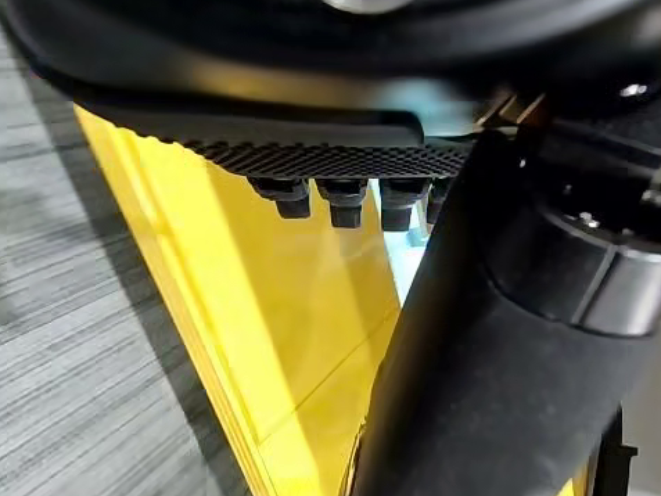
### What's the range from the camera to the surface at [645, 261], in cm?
Around 5.4 centimetres.

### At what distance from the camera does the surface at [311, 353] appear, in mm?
Around 678 millimetres.

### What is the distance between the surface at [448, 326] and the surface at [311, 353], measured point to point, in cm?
Around 62.8 centimetres.

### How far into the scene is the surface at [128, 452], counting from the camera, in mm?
Around 663 millimetres.

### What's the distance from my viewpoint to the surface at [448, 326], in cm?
Around 7.1 centimetres.

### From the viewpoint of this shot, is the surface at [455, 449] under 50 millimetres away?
Nope.

